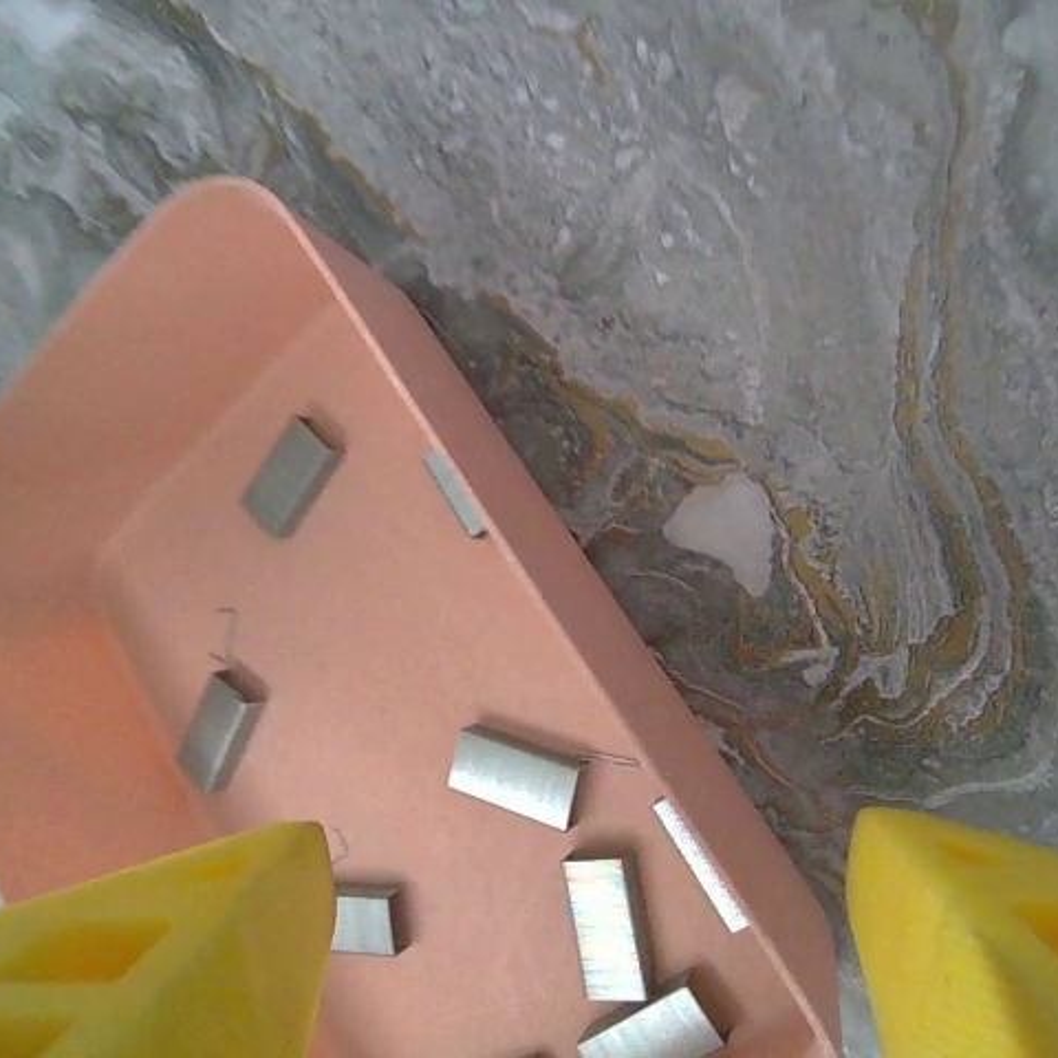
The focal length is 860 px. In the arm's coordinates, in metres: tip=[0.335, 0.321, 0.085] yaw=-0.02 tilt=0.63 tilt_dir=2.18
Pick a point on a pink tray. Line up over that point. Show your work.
Pink tray: pixel (5, 574)
Going straight down, the gripper lands at: (676, 788)
Offset right in the image ≈ -0.160 m
Offset up in the image ≈ 0.034 m
Image right, in the arm's axes = (cos(yaw), sin(yaw)) = (cos(-0.02), sin(-0.02)) = (1.000, -0.020)
Image up, in the arm's axes = (-sin(yaw), cos(yaw)) = (0.020, 1.000)
Move = offset right × image right + offset up × image up = -0.160 × (1.000, -0.020) + 0.034 × (0.020, 1.000) = (-0.159, 0.037) m
Goal = tip + move = (0.335, 0.321) + (-0.159, 0.037) = (0.176, 0.358) m
Length of the move = √((-0.159)² + 0.037²) = 0.163 m
Already lined up (within 0.02 m)? 0.163 ≥ 0.02, so no
